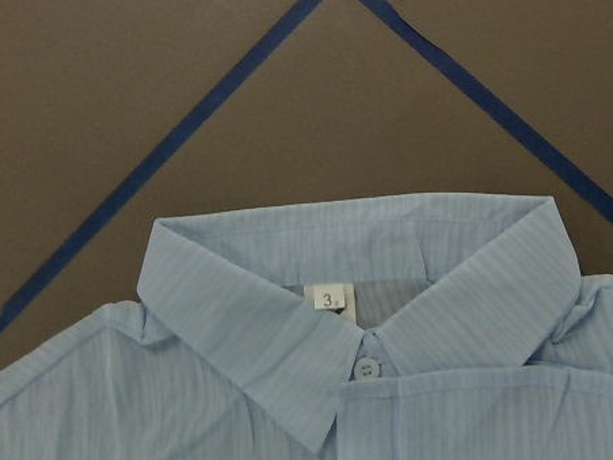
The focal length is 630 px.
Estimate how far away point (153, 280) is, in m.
0.32
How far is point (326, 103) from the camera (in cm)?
33.0
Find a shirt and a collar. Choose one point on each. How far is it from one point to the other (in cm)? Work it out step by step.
Shirt: at (473, 361), depth ≈ 28.9 cm
Collar: at (494, 253), depth ≈ 29.2 cm
Difference in the image plane ≈ 5.0 cm
Depth difference = 29.2 - 28.9 = 0.3 cm
Total distance = √(difference in the image plane² + depth difference²) = √(5.0² + 0.3²) = 5.0 cm
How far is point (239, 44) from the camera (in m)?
0.34
